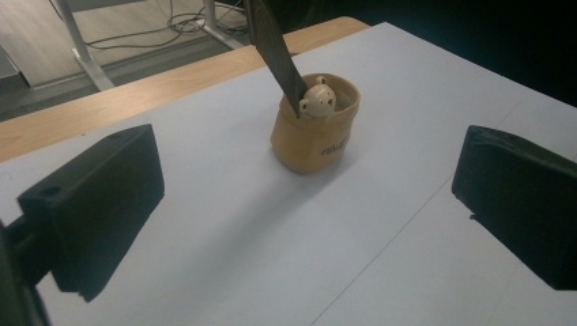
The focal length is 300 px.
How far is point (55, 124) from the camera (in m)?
0.356
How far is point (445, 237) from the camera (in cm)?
28.2
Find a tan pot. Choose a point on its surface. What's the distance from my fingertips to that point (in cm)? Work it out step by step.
Where the fingertips would meet: at (301, 150), depth: about 10.8 cm
Tan pot: at (309, 139), depth: about 27.9 cm
Ahead = object depth - fingertip depth = 27.9 - 10.8 = 17.1 cm
Right of the fingertips: about 1.5 cm
Down from the fingertips: about -1.8 cm
Distance = sqrt(ahead^2 + right^2 + down^2) = sqrt(17.1^2 + 1.5^2 + (-1.8)^2) = 17.3 cm
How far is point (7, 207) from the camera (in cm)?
25.3
